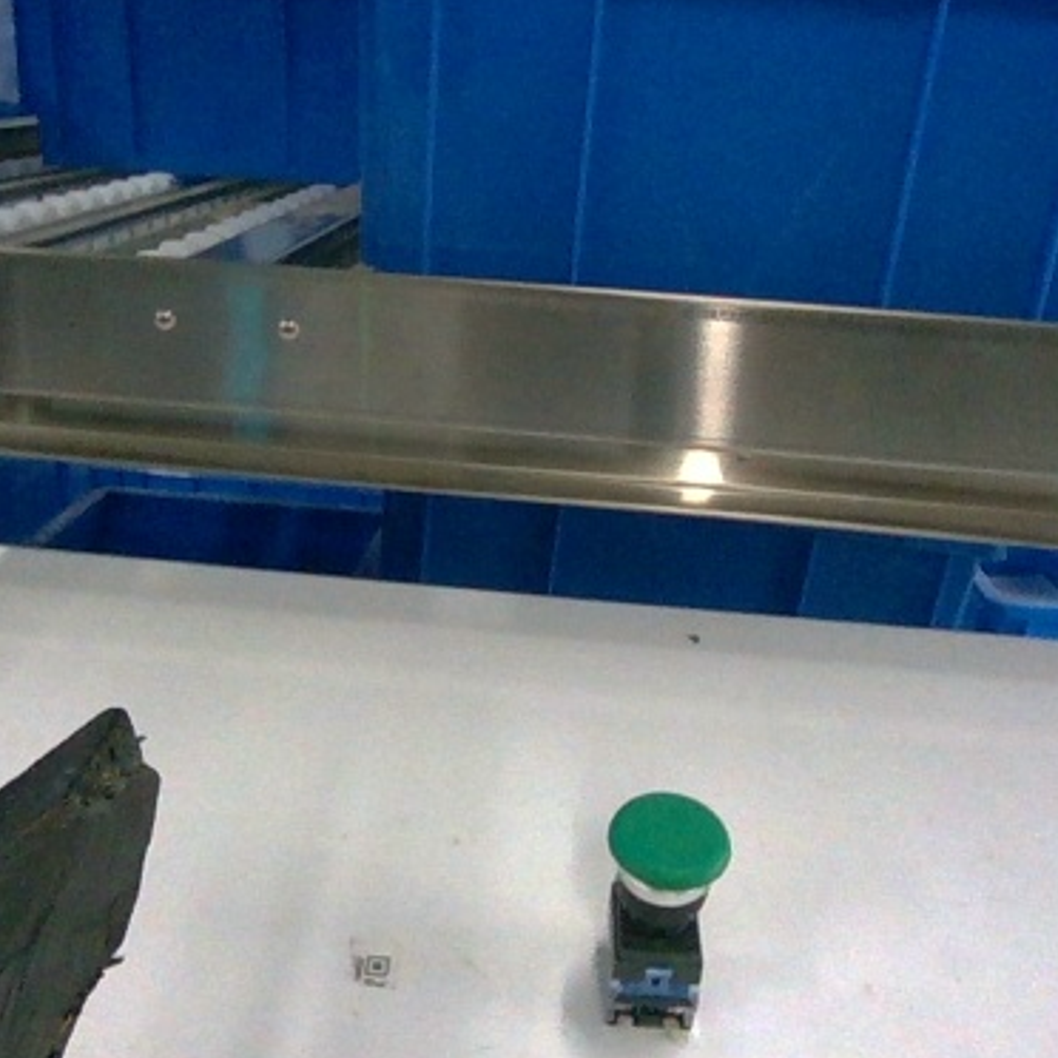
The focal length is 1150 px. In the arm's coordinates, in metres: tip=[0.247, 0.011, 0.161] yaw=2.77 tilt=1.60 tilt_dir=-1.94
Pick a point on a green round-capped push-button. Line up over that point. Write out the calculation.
Green round-capped push-button: at (664, 902)
Where the gripper would land: below the picture
Offset right in the picture ≈ 0.039 m
Offset up in the picture ≈ 0.173 m
Picture right, in the arm's axes = (cos(yaw), sin(yaw)) = (cos(2.77), sin(2.77)) = (-0.932, 0.363)
Picture up, in the arm's axes = (-sin(yaw), cos(yaw)) = (-0.363, -0.932)
Move = offset right * picture right + offset up * picture up = 0.039 * (-0.932, 0.363) + 0.173 * (-0.363, -0.932) = (-0.099, -0.147) m
New position = tip + move = (0.247, 0.011) + (-0.099, -0.147) = (0.148, -0.136) m
Distance to move = sqrt((-0.099)^2 + (-0.147)^2) = 0.177 m
Lined up already (within 0.02 m)? 0.177 >= 0.02, so no
